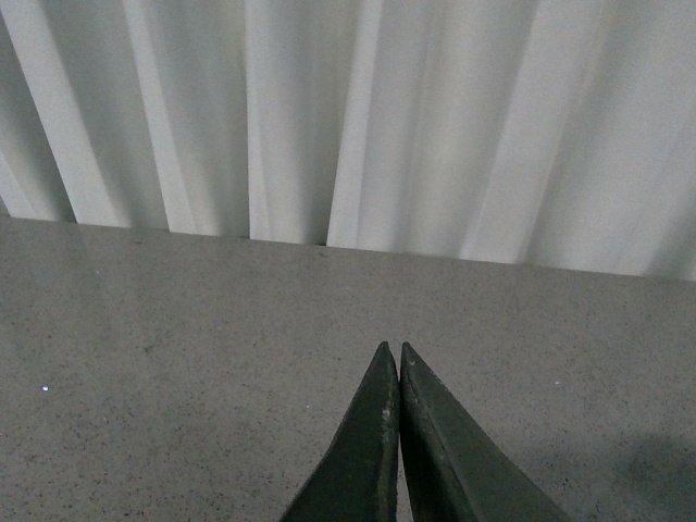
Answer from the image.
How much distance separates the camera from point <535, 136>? Close to 52.5 centimeters.
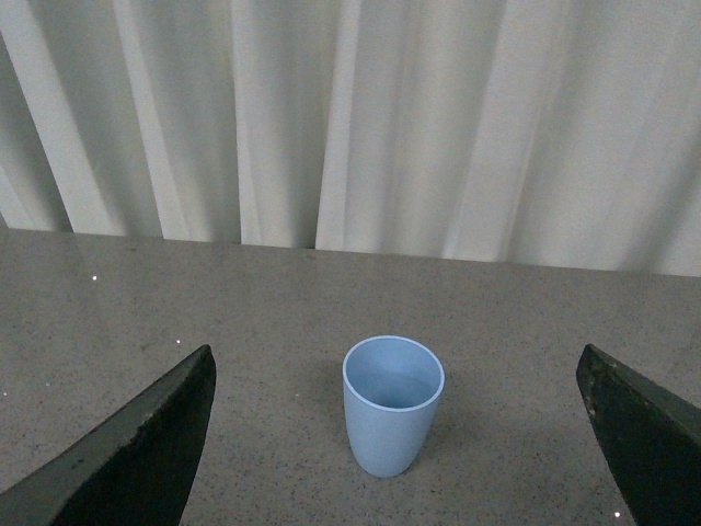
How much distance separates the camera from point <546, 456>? Close to 38.3 centimeters.
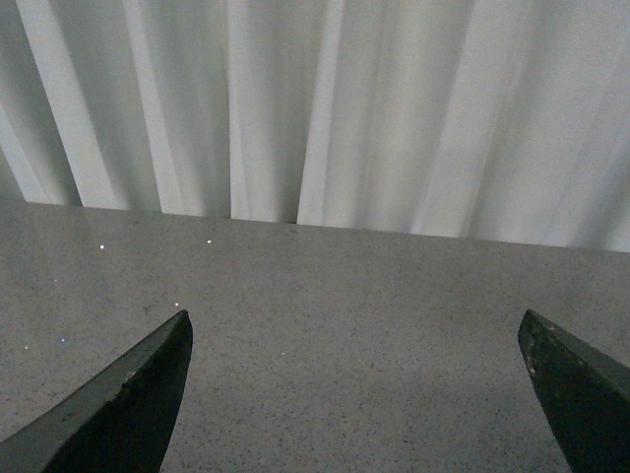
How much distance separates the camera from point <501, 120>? Close to 56.7 centimeters.
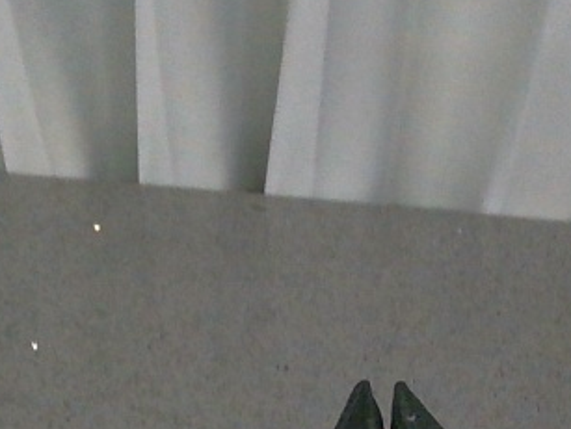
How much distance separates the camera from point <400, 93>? Close to 63.2 centimeters.
